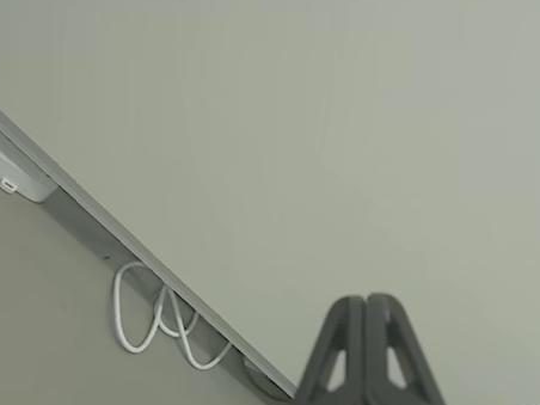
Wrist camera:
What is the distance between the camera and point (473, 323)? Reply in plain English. Looks like 76.4 cm.
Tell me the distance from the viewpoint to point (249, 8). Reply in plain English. About 64.6 cm.
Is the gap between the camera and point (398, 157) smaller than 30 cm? no
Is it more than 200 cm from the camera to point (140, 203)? no
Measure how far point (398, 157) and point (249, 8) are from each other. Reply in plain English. approx 22.6 cm
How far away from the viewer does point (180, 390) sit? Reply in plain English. Depth: 81.2 cm.
